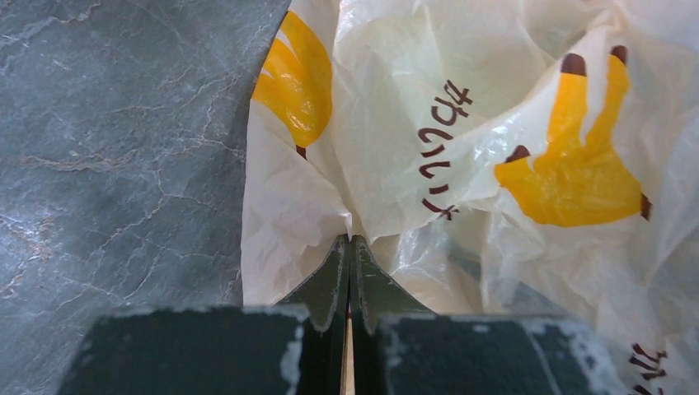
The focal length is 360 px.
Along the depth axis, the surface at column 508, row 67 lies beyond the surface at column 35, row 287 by 59 millimeters.
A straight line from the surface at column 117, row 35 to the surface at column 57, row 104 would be 29 millimeters long.
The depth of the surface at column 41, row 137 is 111 millimeters.
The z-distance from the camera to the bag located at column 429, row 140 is 160 millimeters.
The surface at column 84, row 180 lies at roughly 118 millimeters from the camera.
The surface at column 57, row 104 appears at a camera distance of 112 millimeters.
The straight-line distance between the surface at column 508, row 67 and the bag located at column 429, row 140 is 59 millimeters.
